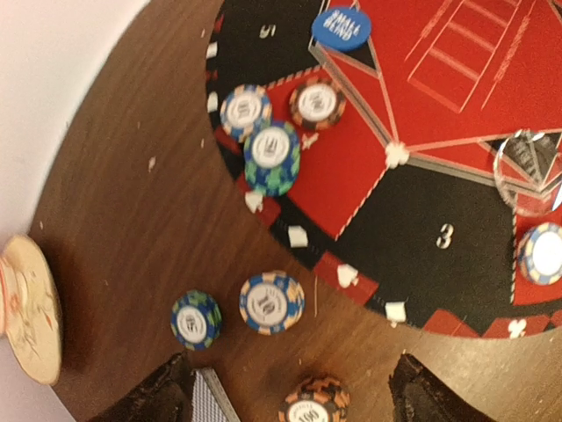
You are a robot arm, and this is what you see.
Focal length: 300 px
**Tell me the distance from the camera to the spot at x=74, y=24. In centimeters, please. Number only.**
23.6

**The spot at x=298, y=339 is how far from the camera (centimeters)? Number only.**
19.9

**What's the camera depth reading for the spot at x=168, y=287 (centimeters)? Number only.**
23.0

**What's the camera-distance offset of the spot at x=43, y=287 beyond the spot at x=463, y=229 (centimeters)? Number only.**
9.6

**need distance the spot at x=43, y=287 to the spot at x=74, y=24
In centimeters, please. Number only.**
32.2

